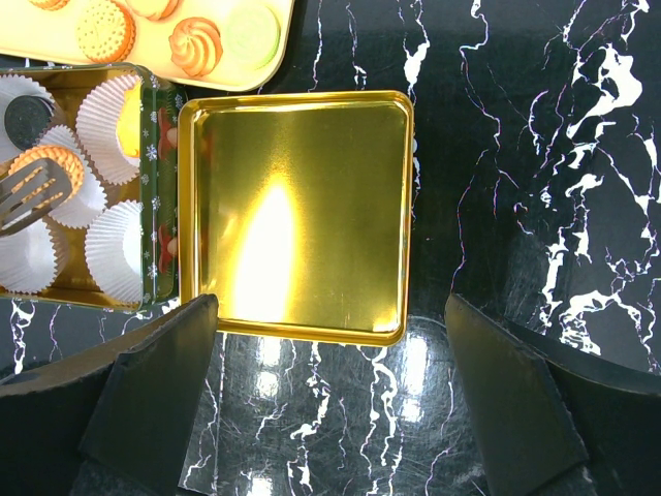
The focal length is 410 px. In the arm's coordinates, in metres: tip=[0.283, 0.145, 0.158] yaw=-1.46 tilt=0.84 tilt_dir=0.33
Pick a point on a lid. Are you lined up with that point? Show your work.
Lid: pixel (294, 181)
Where the gripper would land if lowered vertically: (380, 267)
Gap right in the image ≈ -0.063 m
Gap up in the image ≈ 0.063 m
Image right, in the arm's axes = (cos(yaw), sin(yaw)) = (cos(-1.46), sin(-1.46)) = (0.111, -0.994)
Image up, in the arm's axes = (-sin(yaw), cos(yaw)) = (0.994, 0.111)
Move = gap right * image right + gap up * image up = -0.063 * (0.111, -0.994) + 0.063 * (0.994, 0.111) = (0.056, 0.070) m
New position = tip + move = (0.283, 0.145) + (0.056, 0.070) = (0.339, 0.215) m
Distance to move = sqrt(0.056^2 + 0.070^2) = 0.090 m
Lined up (within 0.02 m)? 0.090 >= 0.02, so no
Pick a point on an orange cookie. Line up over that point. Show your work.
Orange cookie: pixel (106, 26)
Where the gripper would land if lowered vertically: (380, 267)
Gap right in the image ≈ -0.206 m
Gap up in the image ≈ 0.185 m
Image right, in the arm's axes = (cos(yaw), sin(yaw)) = (cos(-1.46), sin(-1.46)) = (0.111, -0.994)
Image up, in the arm's axes = (-sin(yaw), cos(yaw)) = (0.994, 0.111)
Move = gap right * image right + gap up * image up = -0.206 * (0.111, -0.994) + 0.185 * (0.994, 0.111) = (0.161, 0.225) m
New position = tip + move = (0.283, 0.145) + (0.161, 0.225) = (0.444, 0.370) m
Distance to move = sqrt(0.161^2 + 0.225^2) = 0.277 m
Lined up to begin with (within 0.02 m)? 0.277 >= 0.02, so no
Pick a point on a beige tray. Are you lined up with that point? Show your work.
Beige tray: pixel (35, 33)
Where the gripper would land if lowered vertically: (380, 267)
Gap right in the image ≈ -0.285 m
Gap up in the image ≈ 0.194 m
Image right, in the arm's axes = (cos(yaw), sin(yaw)) = (cos(-1.46), sin(-1.46)) = (0.111, -0.994)
Image up, in the arm's axes = (-sin(yaw), cos(yaw)) = (0.994, 0.111)
Move = gap right * image right + gap up * image up = -0.285 * (0.111, -0.994) + 0.194 * (0.994, 0.111) = (0.161, 0.305) m
New position = tip + move = (0.283, 0.145) + (0.161, 0.305) = (0.444, 0.450) m
Distance to move = sqrt(0.161^2 + 0.305^2) = 0.345 m
Lined up (within 0.02 m)? 0.345 >= 0.02, so no
